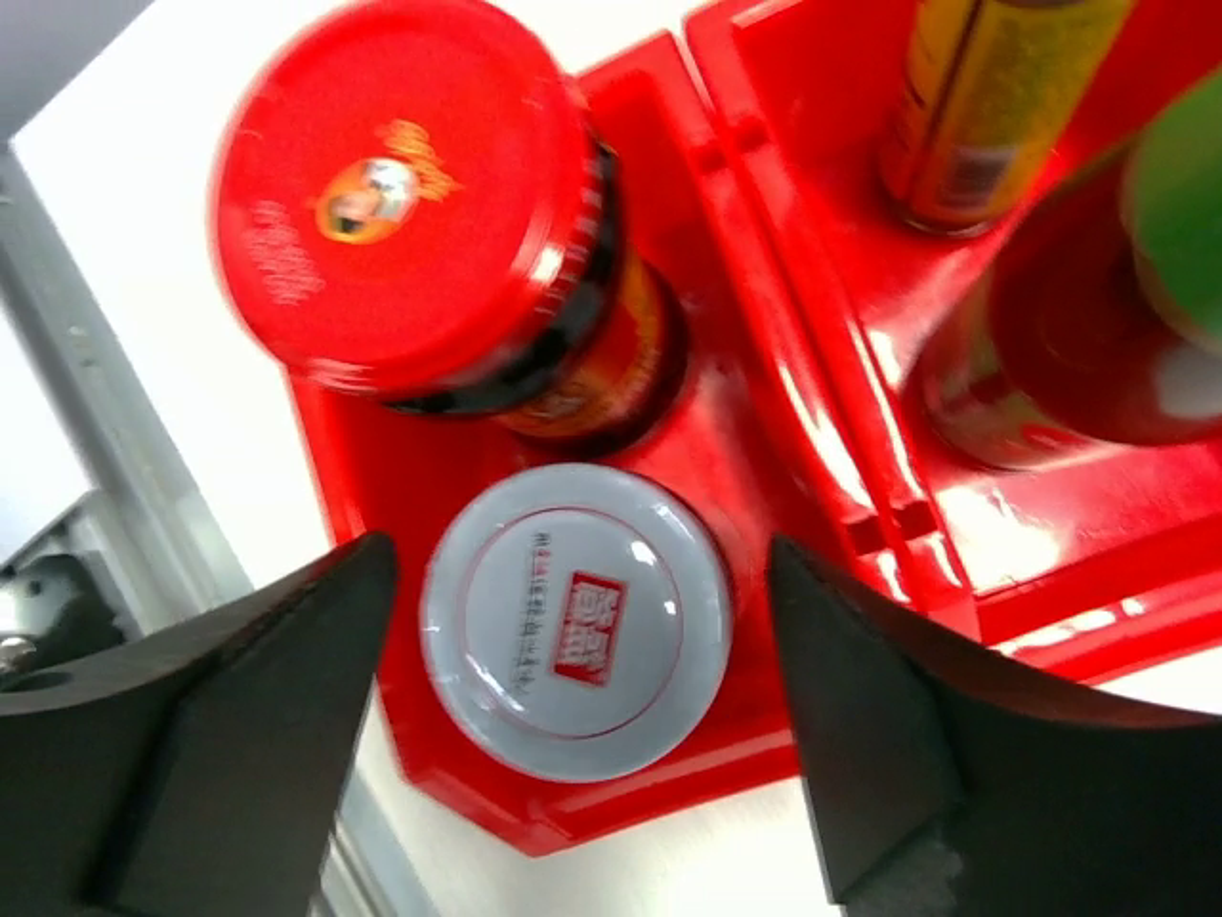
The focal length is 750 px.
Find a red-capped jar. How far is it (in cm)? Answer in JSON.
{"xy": [422, 239], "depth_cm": 11.0}
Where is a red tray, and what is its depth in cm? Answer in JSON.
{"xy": [1083, 572], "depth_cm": 20.5}
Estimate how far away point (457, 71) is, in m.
0.109
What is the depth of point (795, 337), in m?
0.152
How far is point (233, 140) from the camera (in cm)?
11.8
